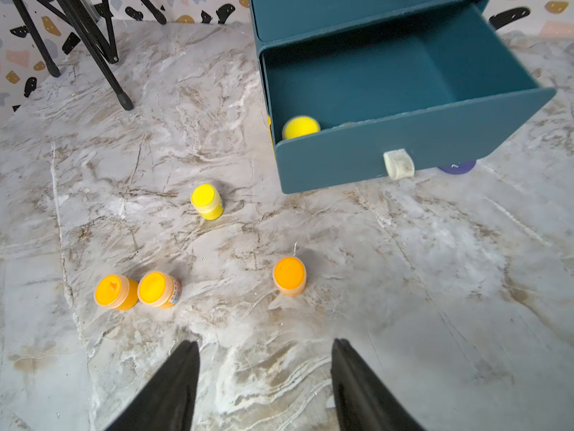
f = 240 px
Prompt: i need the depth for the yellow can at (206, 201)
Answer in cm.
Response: 28.8 centimetres

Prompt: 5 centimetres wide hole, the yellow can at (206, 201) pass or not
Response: yep

